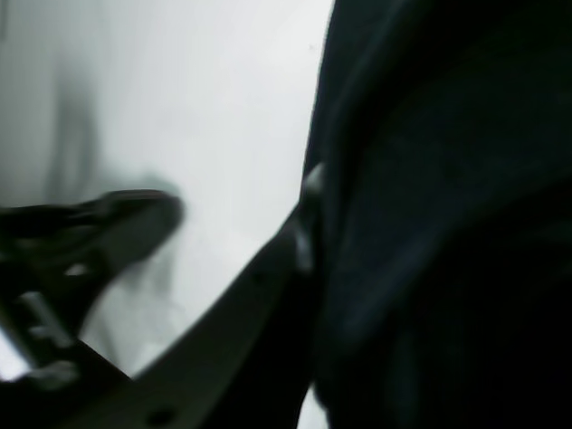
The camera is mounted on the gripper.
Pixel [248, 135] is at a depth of 29.5 cm.
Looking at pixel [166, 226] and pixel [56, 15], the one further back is pixel [56, 15].
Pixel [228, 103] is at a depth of 30.7 cm.
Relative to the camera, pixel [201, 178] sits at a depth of 32.3 cm.
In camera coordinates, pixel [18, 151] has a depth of 49.8 cm.
